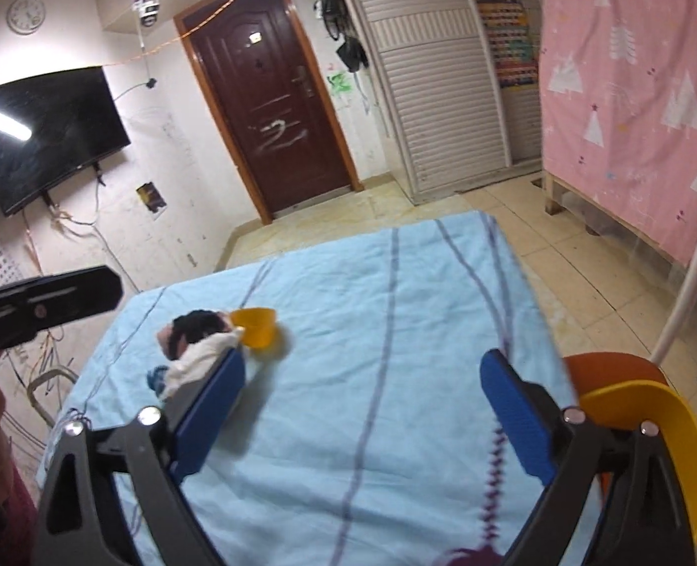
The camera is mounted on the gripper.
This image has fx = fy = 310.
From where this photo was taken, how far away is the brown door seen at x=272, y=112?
about 208.5cm

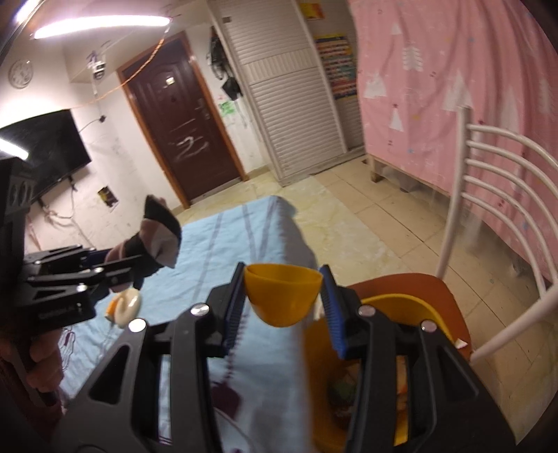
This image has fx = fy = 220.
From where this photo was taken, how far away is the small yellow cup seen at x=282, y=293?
about 9.9cm

